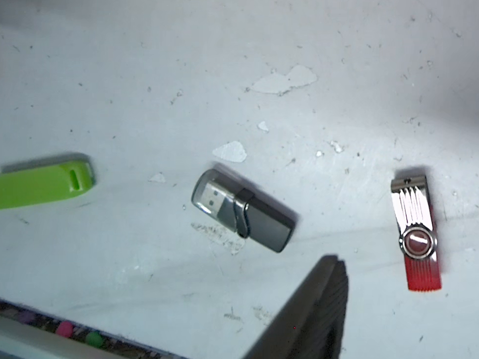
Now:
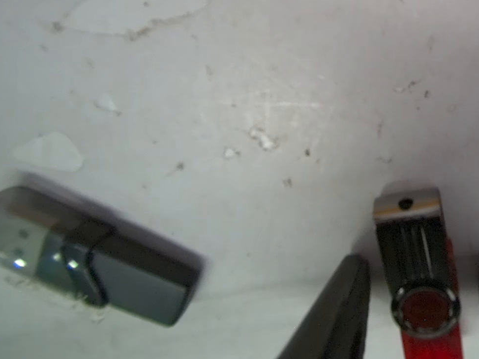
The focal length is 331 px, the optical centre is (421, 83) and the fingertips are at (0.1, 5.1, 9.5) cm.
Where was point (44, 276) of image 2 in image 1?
[221, 218]
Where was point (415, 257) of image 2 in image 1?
[413, 210]
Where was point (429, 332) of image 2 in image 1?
[419, 254]
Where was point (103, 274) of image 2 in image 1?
[250, 218]
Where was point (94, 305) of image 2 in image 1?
[242, 237]
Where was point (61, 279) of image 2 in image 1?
[230, 220]
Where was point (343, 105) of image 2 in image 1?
[377, 129]
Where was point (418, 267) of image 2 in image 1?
[414, 216]
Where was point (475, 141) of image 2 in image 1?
[444, 150]
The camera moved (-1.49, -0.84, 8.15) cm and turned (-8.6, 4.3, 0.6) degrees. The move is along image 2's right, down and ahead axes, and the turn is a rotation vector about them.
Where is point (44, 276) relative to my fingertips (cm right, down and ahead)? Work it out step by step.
Match in image 1: (221, 218)
Lens distortion: small
With the camera's turn undone = (221, 218) rotated by (8.6, -4.3, -0.6) degrees = (198, 170)
Parallax in x = 198 - 44 = 154 px
Pixels from centre = 198 - 421 = -223 px
Depth = (focal length * move right - pixels from centre * move ahead) / parallax = (331 * (-1.49) - (-223) * 8.15) / 154 = (-493.19 - (-1817.45)) / 154 = 1324.26 / 154 = 8.6 cm
Right of the camera ~ -9.9 cm
Down from the camera ~ 4.7 cm
From the fingertips = (right, down, depth) - fingertips = (-9.9, 4.7, 8.6) - (0.1, 5.1, 9.5) = (-10.0, -0.4, -0.9) cm
Between the fingers? no
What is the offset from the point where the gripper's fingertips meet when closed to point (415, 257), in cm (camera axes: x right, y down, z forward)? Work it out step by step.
Match in image 1: (413, 210)
Lens distortion: small
With the camera's turn undone = (413, 210) rotated by (8.6, -4.3, -0.6) degrees = (390, 156)
Parallax in y = 156 - 257 = -101 px
Pixels from centre = 156 - 83 = 73 px
Depth = (focal length * move down - pixels from centre * move ahead) / parallax = (331 * (-0.84) - 73 * 8.15) / (-101) = (-278.04 - 594.95) / (-101) = -872.99 / (-101) = 8.6 cm
Right of the camera ~ -0.2 cm
Down from the camera ~ 4.2 cm
From the fingertips = (right, down, depth) - fingertips = (-0.2, 4.2, 8.6) - (0.1, 5.1, 9.5) = (-0.3, -0.9, -0.9) cm
Between the fingers? maybe
